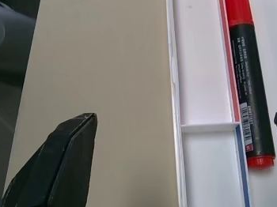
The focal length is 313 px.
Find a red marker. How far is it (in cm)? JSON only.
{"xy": [248, 77], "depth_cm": 19.2}
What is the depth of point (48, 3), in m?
0.23
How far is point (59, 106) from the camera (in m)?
0.21
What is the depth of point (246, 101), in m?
0.19
